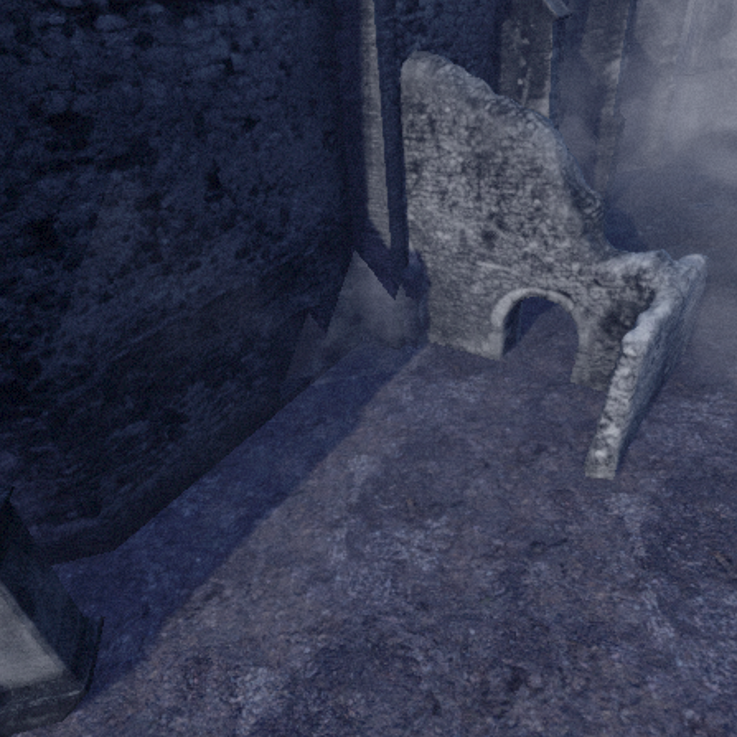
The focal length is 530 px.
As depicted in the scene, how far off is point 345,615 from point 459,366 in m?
5.16

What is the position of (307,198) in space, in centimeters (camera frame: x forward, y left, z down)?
(826, 99, -259)

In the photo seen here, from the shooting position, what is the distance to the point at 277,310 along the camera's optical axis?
826 centimetres

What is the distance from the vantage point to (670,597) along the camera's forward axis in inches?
217

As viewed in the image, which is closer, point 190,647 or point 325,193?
point 190,647

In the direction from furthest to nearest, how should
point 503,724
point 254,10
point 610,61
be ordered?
point 610,61 > point 254,10 > point 503,724

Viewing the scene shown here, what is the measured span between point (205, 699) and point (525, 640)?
3187mm

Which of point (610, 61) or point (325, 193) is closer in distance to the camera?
point (325, 193)

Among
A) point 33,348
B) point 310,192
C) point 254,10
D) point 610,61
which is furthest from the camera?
point 610,61

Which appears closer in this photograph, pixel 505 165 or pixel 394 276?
pixel 505 165

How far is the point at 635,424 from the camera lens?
744 cm

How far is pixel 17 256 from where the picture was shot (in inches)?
192

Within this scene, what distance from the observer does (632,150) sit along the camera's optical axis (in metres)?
18.6

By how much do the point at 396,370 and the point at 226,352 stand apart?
3344 millimetres

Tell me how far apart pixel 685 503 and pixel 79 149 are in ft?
25.4

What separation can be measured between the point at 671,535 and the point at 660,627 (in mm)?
1249

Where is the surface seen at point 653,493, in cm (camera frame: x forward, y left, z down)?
(670, -342, 155)

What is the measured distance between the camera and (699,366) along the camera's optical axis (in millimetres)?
8889

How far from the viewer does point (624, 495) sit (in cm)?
671

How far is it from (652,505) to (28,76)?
7963 millimetres

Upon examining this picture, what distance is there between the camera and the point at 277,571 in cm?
607

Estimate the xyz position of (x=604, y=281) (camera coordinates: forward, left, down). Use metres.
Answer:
(7.88, -3.25, -1.19)

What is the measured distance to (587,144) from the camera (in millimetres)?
14699
